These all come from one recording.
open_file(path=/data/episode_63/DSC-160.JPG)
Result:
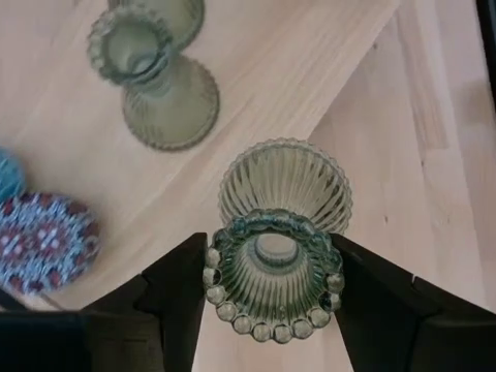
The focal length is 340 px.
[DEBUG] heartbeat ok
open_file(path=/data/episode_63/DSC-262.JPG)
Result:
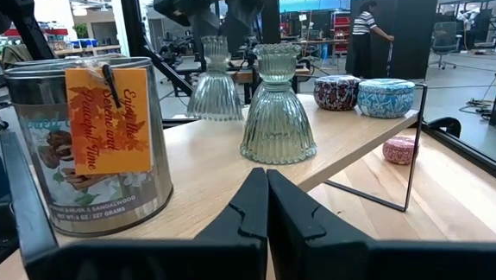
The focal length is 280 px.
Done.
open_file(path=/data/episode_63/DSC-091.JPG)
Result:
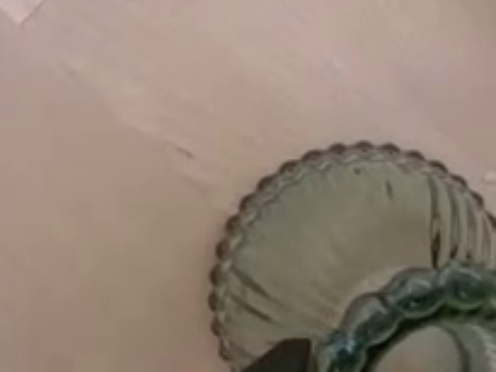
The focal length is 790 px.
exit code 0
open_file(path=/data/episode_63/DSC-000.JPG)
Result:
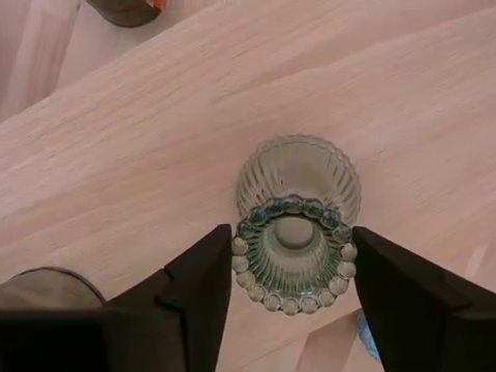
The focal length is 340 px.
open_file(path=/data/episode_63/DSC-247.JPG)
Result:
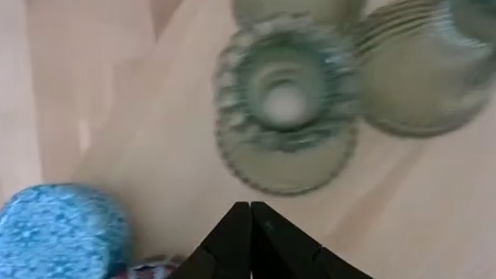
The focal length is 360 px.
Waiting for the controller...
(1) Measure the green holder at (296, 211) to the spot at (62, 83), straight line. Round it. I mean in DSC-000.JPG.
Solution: roughly 13 inches
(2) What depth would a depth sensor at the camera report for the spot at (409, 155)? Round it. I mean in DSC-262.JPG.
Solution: roughly 21 inches
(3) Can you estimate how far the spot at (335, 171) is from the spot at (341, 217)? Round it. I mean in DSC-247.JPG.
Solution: roughly 1 inch
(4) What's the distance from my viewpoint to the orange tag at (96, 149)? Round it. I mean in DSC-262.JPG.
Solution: roughly 5 inches
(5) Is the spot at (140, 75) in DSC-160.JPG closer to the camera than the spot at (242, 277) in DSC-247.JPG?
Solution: no
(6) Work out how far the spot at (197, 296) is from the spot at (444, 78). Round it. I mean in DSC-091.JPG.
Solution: roughly 3 inches
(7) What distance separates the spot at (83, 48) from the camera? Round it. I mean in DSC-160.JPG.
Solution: roughly 10 inches
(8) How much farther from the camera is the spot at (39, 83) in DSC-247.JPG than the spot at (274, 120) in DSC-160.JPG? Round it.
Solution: 5 inches
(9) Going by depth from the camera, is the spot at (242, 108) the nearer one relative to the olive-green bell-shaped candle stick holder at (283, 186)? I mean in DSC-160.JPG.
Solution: no
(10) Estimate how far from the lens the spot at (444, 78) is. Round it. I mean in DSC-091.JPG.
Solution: roughly 7 inches
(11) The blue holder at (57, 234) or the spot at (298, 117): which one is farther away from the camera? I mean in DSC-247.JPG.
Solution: the spot at (298, 117)
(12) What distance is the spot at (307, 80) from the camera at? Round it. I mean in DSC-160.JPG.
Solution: roughly 10 inches
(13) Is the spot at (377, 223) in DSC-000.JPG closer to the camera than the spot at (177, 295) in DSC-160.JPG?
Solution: no
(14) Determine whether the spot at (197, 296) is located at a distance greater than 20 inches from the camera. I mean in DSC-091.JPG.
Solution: no
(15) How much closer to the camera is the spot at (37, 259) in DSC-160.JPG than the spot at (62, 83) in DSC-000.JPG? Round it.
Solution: 6 inches
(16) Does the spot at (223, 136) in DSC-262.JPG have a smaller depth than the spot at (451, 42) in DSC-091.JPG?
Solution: no
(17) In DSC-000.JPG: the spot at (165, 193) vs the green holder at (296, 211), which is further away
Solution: the spot at (165, 193)
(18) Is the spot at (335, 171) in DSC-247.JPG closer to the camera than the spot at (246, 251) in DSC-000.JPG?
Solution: no
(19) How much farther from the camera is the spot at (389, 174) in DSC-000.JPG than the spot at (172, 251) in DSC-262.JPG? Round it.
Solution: 6 inches
